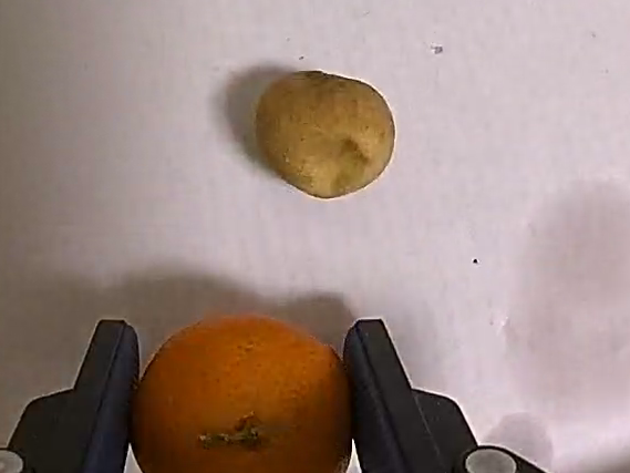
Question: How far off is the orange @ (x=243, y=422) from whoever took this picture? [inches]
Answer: 4 in

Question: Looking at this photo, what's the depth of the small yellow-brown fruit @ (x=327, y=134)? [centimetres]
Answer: 12 cm

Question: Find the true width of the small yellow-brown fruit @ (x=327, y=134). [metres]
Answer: 0.03 m

